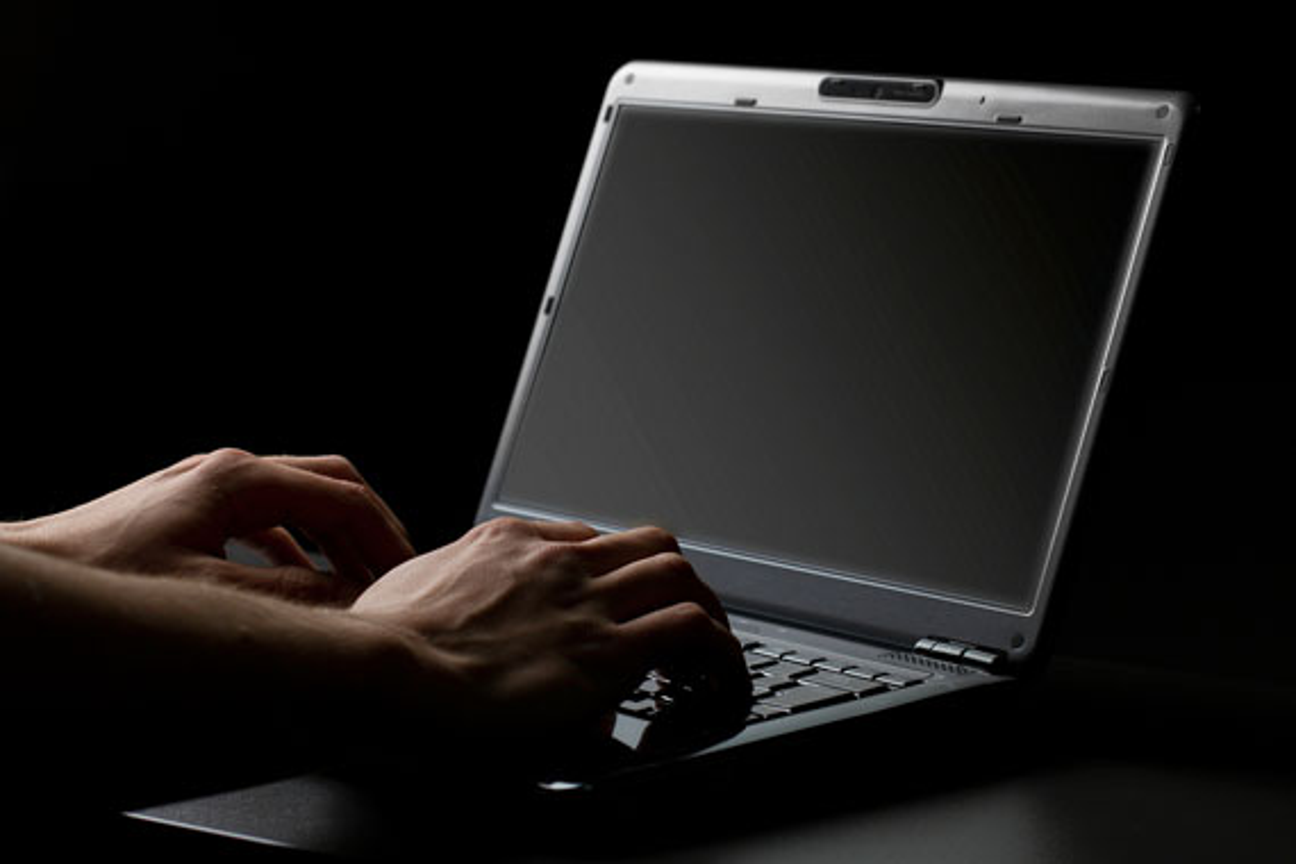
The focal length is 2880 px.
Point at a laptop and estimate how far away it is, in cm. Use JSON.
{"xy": [833, 371], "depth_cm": 120.8}
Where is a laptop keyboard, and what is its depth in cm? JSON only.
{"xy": [783, 683], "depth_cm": 104.7}
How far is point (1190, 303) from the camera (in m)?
1.298
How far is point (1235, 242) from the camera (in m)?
1.280
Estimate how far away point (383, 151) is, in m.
1.513
